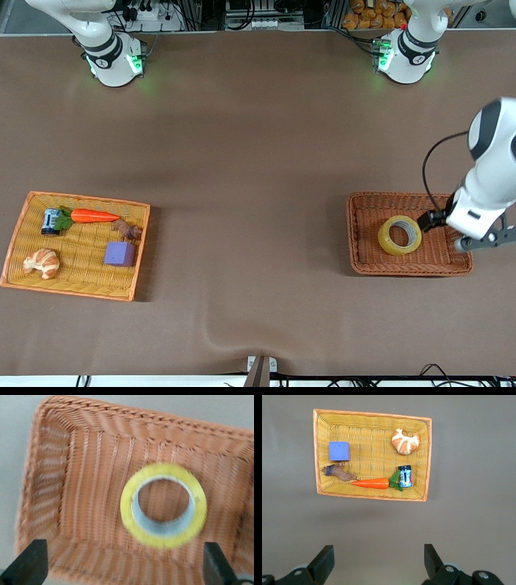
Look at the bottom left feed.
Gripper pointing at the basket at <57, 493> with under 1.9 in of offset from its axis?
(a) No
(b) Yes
(a) No
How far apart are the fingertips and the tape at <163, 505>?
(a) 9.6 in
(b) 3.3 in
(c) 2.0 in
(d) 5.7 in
(a) 9.6 in
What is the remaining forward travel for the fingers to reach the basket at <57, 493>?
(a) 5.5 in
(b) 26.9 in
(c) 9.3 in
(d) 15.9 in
(c) 9.3 in
